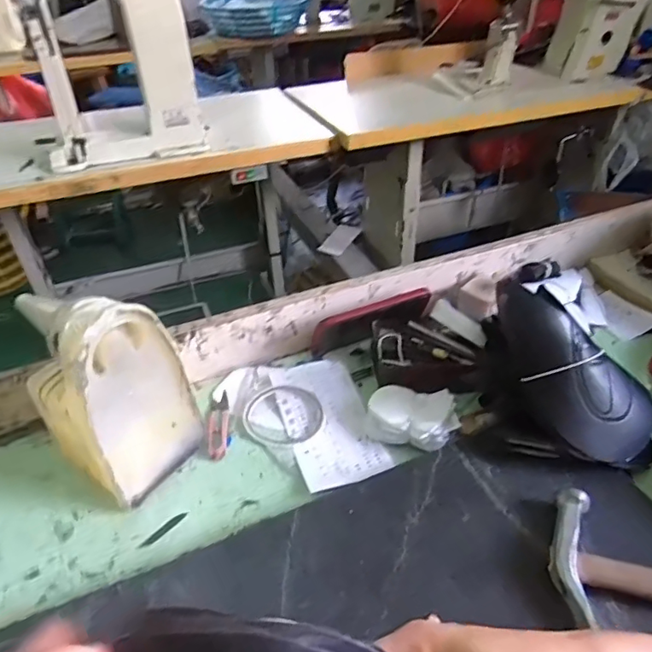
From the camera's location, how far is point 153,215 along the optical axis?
2558mm

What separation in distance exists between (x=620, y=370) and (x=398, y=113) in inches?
57.56

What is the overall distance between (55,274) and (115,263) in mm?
269

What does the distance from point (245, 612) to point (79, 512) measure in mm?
214

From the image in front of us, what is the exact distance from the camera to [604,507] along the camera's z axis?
0.48 metres

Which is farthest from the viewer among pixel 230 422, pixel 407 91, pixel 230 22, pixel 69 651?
pixel 230 22

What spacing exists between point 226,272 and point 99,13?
55.34 inches

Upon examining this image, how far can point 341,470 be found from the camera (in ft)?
1.80

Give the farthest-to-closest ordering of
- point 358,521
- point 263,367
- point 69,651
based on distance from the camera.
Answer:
point 263,367
point 358,521
point 69,651

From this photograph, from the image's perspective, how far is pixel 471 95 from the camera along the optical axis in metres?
1.54

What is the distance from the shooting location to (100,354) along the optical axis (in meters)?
0.45

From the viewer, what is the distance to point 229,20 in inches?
90.25

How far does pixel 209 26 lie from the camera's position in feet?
7.90

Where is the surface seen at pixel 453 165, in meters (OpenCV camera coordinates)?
(0.470, -0.592, 1.937)

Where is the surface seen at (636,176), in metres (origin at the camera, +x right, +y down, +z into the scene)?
(0.999, -0.482, 1.694)

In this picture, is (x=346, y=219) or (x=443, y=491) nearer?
(x=443, y=491)

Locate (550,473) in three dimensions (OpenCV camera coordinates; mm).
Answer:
(217, 142, 509)

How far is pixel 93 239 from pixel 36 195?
1.40 meters

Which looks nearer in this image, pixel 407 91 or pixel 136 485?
pixel 136 485

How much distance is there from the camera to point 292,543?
1.509ft

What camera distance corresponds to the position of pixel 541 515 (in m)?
0.48

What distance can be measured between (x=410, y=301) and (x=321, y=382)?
16.3 centimetres
